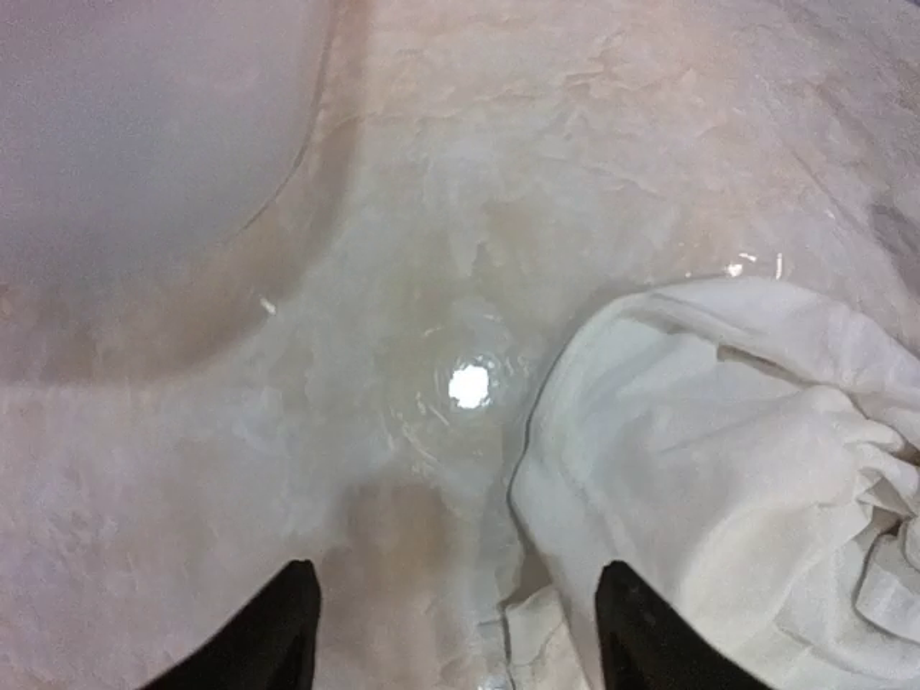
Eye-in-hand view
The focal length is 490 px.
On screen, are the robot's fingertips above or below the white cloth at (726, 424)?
below

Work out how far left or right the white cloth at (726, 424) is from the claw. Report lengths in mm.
right by 93

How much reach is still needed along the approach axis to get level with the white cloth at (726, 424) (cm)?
6.2

